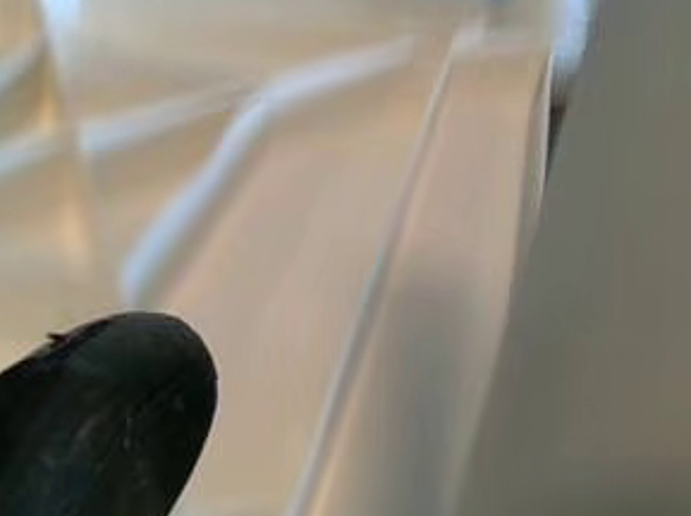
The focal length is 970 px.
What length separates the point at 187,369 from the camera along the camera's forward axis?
95 mm

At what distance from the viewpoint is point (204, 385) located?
0.328 feet

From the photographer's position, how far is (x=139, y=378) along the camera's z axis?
0.085 m

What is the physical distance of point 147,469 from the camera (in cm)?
8.5

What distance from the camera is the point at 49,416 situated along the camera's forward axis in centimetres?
7.4
